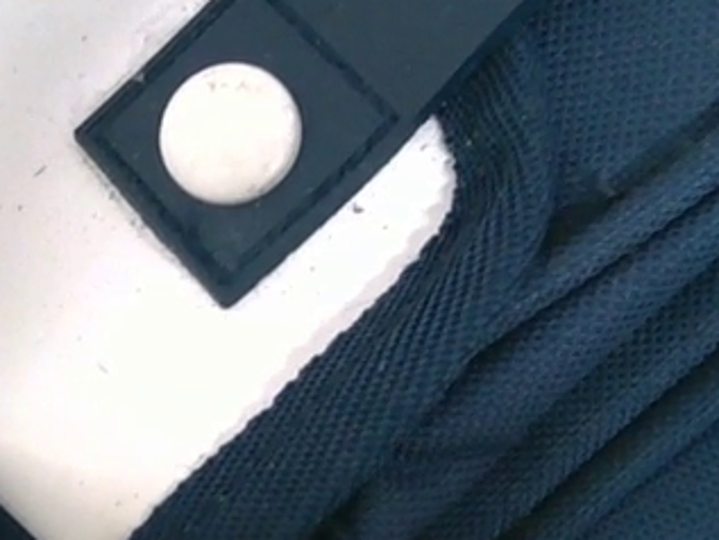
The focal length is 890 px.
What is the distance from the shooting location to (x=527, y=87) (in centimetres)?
8.9

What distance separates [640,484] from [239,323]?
0.04m

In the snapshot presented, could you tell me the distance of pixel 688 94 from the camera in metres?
0.09

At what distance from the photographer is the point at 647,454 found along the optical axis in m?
0.09

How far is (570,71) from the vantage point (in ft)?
0.30

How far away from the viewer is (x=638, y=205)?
8.6 centimetres

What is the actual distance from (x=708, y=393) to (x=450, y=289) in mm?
28

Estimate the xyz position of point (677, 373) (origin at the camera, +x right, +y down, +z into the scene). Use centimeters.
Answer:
(3.0, 1.0, 8.9)

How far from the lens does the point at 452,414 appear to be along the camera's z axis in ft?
0.28

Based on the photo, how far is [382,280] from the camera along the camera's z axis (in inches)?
3.41

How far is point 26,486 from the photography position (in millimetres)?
87

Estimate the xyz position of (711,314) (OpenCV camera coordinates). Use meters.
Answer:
(0.033, 0.004, 0.089)

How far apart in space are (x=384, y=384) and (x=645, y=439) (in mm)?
27

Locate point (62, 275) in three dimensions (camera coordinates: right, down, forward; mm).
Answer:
(-31, 1, 90)

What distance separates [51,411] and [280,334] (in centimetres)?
2.5

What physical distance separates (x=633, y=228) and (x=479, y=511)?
31 millimetres

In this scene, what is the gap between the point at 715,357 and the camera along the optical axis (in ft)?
0.30

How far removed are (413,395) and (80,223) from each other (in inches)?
1.52
